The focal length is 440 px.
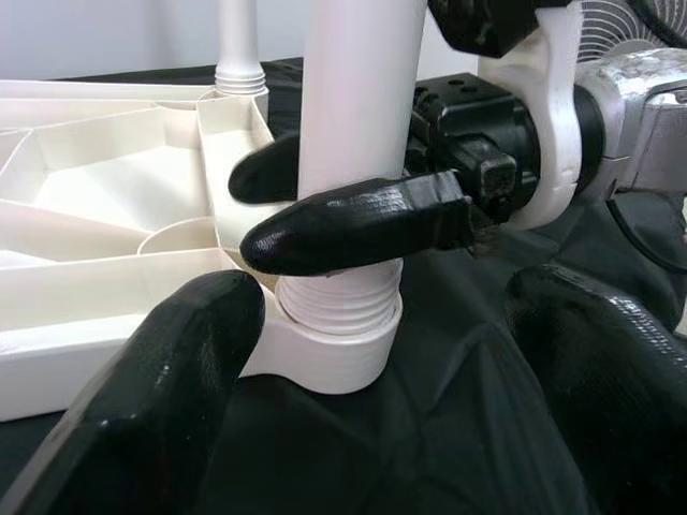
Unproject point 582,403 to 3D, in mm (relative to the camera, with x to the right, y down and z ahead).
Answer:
(39, 24, 72)

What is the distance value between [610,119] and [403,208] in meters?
0.09

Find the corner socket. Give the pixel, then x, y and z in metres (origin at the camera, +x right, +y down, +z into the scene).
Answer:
(332, 342), at (-0.006, 0.033, 0.169)

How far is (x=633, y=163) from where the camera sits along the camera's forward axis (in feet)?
0.53

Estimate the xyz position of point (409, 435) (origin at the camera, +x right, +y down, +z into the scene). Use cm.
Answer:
(2.5, 7.0, 17.2)

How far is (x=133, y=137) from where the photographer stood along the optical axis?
0.32 metres

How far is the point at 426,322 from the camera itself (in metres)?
0.23

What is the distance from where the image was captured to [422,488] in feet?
0.51

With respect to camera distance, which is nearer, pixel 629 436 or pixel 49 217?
pixel 629 436

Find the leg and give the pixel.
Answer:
[354, 86]

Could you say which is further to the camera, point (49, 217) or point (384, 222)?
point (49, 217)

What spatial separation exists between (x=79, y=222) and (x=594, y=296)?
0.21m

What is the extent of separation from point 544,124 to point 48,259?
0.21 metres

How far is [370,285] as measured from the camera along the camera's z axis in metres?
0.16

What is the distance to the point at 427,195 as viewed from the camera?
120mm

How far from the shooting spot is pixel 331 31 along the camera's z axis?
117 millimetres

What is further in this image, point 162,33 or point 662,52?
point 162,33

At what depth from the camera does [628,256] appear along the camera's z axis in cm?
29.1

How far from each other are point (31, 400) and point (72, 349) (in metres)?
0.03
